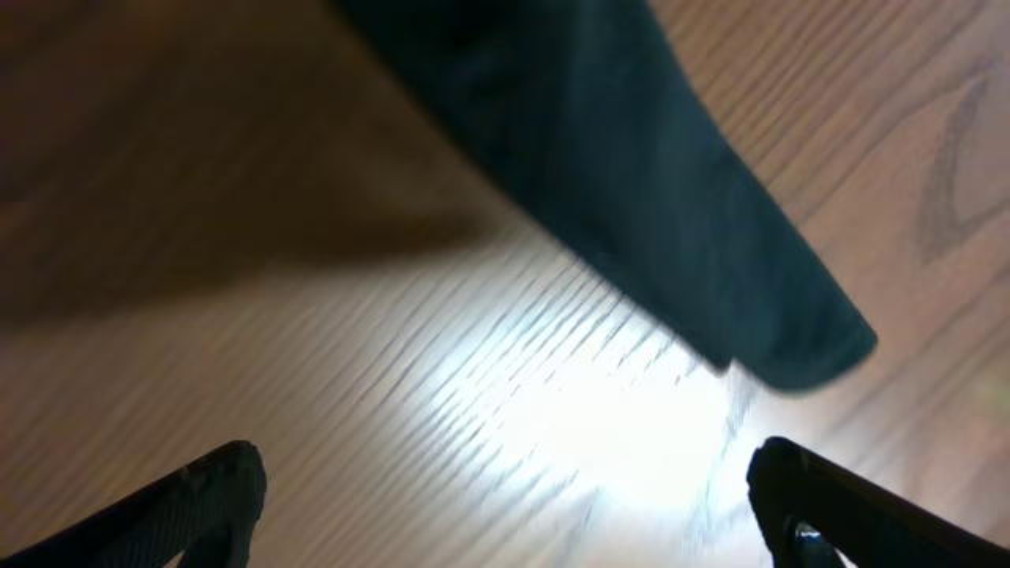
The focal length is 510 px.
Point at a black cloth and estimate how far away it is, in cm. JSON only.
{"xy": [548, 79], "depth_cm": 14.1}
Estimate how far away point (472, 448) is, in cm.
16.1
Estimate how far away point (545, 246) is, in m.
0.152
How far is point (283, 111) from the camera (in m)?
0.129
